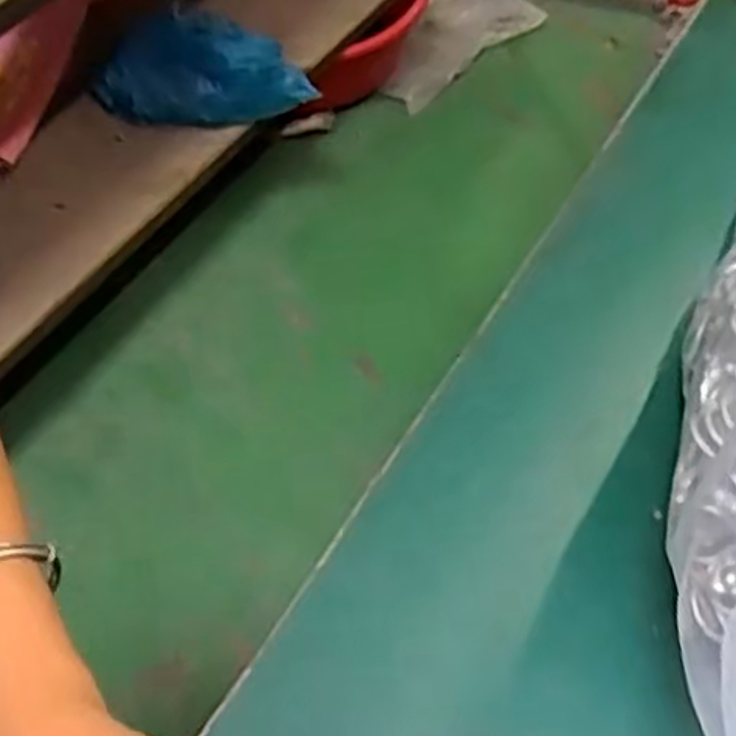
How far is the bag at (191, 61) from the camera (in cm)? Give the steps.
Edge pixels: (91, 92), (318, 92)
Real size ≈ 30.4 cm
Size in the image = 318 - 91 = 227 px
Focal length ≈ 900 px
Distance = focal length · real size / size in the image = 900 · 30.4 / 227 = 120.5 cm
